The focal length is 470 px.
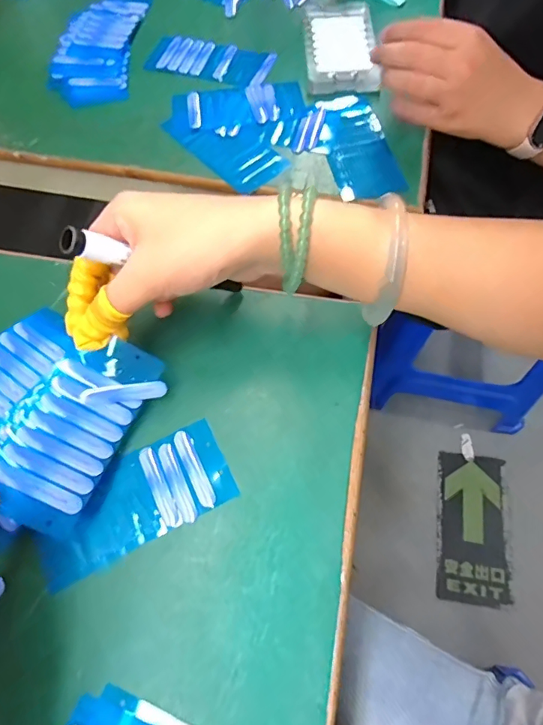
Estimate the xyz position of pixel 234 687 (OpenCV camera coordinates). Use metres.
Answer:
(-0.019, 0.169, 0.246)

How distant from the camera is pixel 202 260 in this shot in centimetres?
24.8

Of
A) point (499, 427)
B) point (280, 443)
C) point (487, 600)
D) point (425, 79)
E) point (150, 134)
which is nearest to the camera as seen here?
point (280, 443)

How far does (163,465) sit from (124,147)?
286mm

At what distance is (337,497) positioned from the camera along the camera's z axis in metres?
0.287

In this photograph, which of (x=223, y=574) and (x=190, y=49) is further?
(x=190, y=49)

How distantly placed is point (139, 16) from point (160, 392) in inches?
17.30

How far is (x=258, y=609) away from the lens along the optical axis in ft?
0.853

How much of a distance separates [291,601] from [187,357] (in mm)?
165

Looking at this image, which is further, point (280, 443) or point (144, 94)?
point (144, 94)

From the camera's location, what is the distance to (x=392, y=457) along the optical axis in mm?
1033

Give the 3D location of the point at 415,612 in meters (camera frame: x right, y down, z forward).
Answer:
(0.281, 0.488, 0.926)

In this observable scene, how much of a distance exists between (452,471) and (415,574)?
23.7cm

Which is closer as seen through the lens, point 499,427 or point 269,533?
point 269,533

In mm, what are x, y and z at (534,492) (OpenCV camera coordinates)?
(580, 287, 1044)

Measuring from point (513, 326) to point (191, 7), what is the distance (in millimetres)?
493

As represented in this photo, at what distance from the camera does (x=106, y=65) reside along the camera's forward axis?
0.464 metres

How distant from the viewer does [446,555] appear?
97.8cm

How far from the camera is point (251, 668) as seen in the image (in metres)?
0.249

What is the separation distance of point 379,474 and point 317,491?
772 mm

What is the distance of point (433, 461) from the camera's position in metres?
1.063

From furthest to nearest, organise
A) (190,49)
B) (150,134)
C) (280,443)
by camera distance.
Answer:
(190,49) → (150,134) → (280,443)

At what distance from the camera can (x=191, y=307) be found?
33.8 cm
